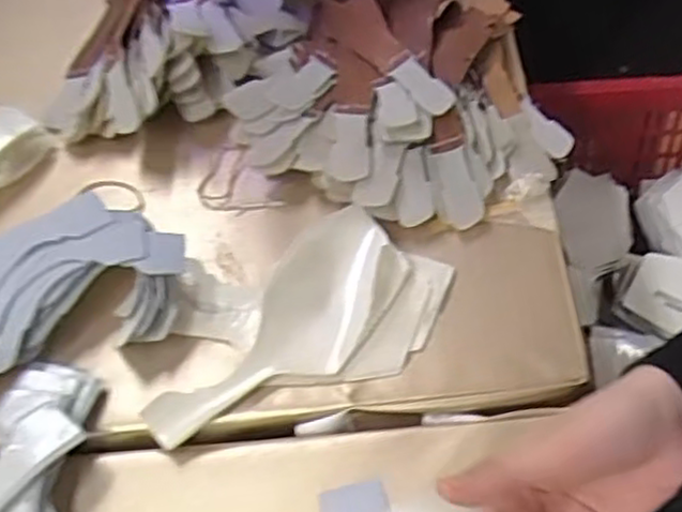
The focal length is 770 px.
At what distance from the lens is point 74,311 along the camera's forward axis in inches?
19.33

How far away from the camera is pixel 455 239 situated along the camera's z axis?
505 millimetres

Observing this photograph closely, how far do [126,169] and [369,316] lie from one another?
8.80 inches

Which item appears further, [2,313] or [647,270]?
[647,270]

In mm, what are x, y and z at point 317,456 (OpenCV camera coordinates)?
(-13, 116, 441)

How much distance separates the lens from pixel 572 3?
0.872 metres

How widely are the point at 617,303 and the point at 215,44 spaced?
0.455 m

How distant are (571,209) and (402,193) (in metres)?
0.406

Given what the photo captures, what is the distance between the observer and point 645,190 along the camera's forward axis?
0.913m

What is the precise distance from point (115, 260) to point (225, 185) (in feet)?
0.365

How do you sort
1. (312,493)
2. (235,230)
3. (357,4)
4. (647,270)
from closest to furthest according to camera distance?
(312,493) → (235,230) → (357,4) → (647,270)

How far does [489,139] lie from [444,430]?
21.0 cm

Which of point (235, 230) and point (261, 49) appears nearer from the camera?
point (235, 230)

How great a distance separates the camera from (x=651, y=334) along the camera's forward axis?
0.720 meters

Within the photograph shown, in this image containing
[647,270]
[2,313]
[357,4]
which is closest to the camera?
[2,313]

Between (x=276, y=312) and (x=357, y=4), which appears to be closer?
(x=276, y=312)

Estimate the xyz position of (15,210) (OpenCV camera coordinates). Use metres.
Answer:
(-0.220, -0.029, 0.573)

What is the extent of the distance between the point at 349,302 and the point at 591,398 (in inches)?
6.87

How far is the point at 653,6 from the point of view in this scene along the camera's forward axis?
0.894 metres

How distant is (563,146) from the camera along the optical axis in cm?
53.3

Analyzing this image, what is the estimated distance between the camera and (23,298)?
48.0cm

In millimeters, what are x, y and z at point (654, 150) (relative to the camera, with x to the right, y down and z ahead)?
(368, -124, 874)

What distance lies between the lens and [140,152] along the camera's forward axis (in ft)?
1.922
